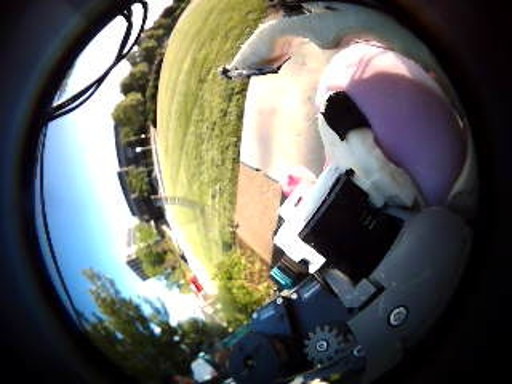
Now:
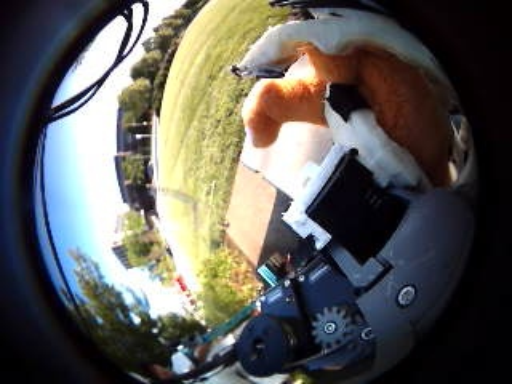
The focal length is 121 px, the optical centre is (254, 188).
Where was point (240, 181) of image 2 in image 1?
[244, 181]
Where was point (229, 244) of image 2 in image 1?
[241, 244]
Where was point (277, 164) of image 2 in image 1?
[278, 159]
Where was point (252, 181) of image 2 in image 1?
[255, 180]
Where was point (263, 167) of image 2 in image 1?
[264, 165]
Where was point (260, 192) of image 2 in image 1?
[264, 191]
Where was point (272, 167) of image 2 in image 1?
[274, 164]
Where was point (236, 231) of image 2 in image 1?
[246, 231]
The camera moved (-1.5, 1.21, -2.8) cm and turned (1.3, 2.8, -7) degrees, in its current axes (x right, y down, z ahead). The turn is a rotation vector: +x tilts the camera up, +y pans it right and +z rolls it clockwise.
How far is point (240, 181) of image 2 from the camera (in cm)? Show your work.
Same point in image 1: (244, 181)
Lens distortion: small
Corrected for the turn = (244, 181) rotated by (-1.3, -2.8, 7) degrees = (239, 182)
Parallax in x = 239 - 240 = -1 px, too small to triangulate
Depth ≈ 155.8 cm
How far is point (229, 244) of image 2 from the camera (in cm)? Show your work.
Same point in image 1: (241, 244)
Lens distortion: small
Corrected for the turn = (241, 244) rotated by (-1.3, -2.8, 7) degrees = (228, 245)
Parallax in x = 228 - 229 = -1 px, too small to triangulate
Depth ≈ 211.6 cm
